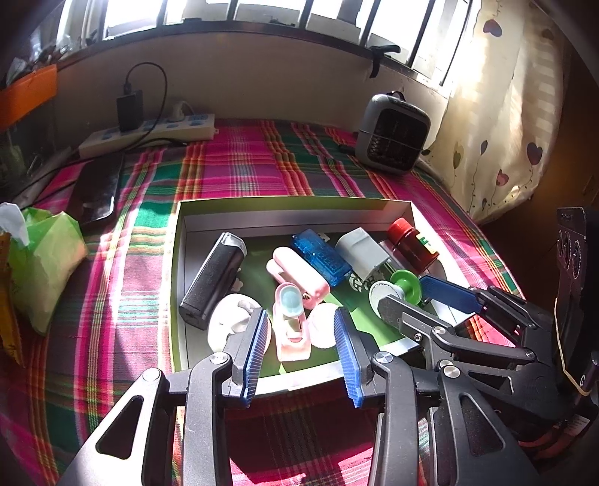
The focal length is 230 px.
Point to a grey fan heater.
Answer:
[391,133]

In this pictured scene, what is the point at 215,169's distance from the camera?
0.263 meters

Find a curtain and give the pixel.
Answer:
(505, 112)

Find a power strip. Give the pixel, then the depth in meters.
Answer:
[181, 130], 0.289 meters

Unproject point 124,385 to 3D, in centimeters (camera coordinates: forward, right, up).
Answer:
(9.8, -11.1, -8.4)

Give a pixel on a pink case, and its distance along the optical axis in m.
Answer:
(300,275), 0.156 m

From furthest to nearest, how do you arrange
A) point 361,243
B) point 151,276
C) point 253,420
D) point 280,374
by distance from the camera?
point 361,243 → point 151,276 → point 280,374 → point 253,420

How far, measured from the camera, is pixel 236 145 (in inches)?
12.54

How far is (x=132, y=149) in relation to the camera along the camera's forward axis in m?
0.268

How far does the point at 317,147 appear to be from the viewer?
37.4 centimetres

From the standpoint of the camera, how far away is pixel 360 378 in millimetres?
72

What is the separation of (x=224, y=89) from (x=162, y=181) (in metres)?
0.266

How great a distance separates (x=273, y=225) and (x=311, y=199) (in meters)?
0.042

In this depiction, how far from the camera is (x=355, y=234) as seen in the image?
0.655 feet

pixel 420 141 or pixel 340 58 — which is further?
pixel 340 58

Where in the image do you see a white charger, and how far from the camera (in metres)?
[361,252], 0.188 metres

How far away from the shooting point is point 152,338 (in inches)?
4.94

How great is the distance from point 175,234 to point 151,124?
30.0 cm

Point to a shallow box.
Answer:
(292, 205)

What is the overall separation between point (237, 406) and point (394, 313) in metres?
0.108

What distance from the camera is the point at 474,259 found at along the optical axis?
0.269m

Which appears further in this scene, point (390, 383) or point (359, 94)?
point (359, 94)

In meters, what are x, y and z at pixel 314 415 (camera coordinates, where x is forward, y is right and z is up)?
(0.118, 0.010, -0.101)
